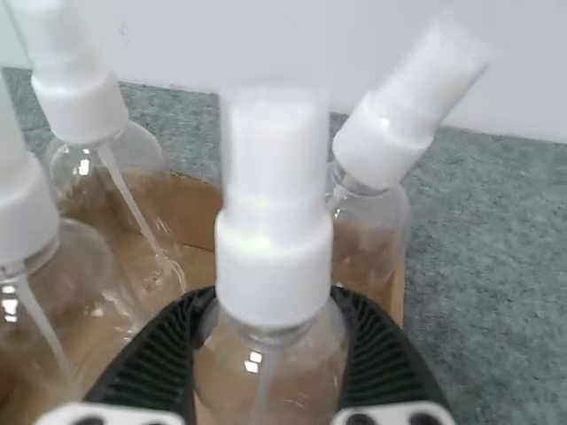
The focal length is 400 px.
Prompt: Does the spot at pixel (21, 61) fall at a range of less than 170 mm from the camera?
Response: No.

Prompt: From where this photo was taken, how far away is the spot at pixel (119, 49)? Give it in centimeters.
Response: 31.4 cm.

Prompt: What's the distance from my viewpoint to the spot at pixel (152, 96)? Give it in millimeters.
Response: 330 mm.

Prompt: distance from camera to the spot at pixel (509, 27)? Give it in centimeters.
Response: 27.0 cm.

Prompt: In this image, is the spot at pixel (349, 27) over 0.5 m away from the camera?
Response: No.

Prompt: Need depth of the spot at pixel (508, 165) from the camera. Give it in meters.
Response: 0.293 m.

